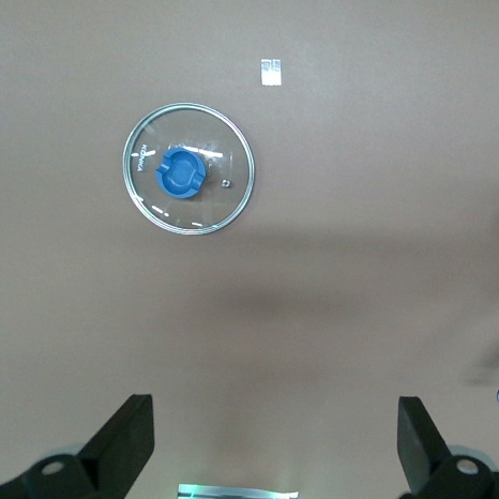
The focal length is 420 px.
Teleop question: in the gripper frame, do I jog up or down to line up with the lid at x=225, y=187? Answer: It's up.
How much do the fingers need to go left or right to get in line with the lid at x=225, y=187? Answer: Probably 3.8 in to the left.
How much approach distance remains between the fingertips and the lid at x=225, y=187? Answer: Close to 15.7 in.
